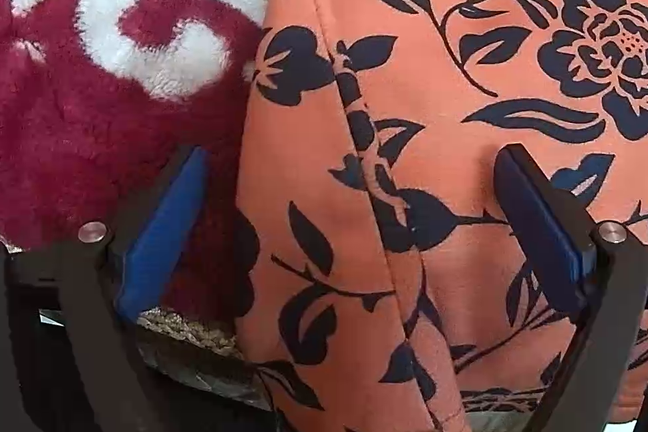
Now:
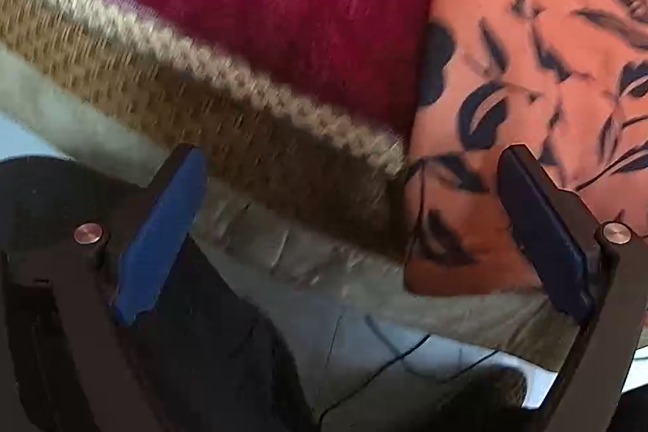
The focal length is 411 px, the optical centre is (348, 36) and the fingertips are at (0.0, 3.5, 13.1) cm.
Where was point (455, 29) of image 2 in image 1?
[257, 225]
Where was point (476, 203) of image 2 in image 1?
[313, 417]
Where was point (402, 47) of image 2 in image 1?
[219, 233]
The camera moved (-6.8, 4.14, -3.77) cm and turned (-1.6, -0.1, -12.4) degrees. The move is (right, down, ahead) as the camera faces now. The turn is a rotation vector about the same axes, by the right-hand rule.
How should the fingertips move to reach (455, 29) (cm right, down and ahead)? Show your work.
Same point in image 1: (257, 225)
Lens distortion: significant, but it mostly cancels in the depth
Corrected for the turn = (257, 225) rotated by (1.6, 0.1, 12.4) degrees = (222, 188)
Parallax in x = 222 - 455 = -233 px
Pixels from centre = 222 - 348 = -126 px
Depth = (focal length * move right - pixels from centre * move ahead) / parallax = (411 * (-6.8) - (-126) * (-3.77)) / (-233) = (-2794.8 - 475.02) / (-233) = -3269.82 / (-233) = 14.0 cm
Right of the camera = (x - centre x) * depth / focal length = (455 - 348) * 14.0 / 411 = 3.6 cm
Down from the camera = (y - centre y) * depth / focal length = (29 - 36) * 14.0 / 411 = -0.2 cm
Offset = (right, down, depth) - fingertips = (3.6, -0.2, 14.0) - (0.0, 3.5, 13.1) = (3.6, -3.7, 0.9) cm
Would closing now pinch that exact spot? no
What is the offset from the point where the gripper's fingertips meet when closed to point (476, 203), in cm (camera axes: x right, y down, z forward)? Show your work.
Same point in image 1: (313, 417)
Lens distortion: too large to triangulate
Depth by eye ≈ 11.3 cm
Right of the camera ≈ 3.9 cm
Down from the camera ≈ 5.1 cm
Offset = (right, down, depth) - fingertips = (3.9, 5.1, 11.3) - (0.0, 3.5, 13.1) = (3.9, 1.6, -1.8) cm
Would closing now pinch that exact spot? maybe
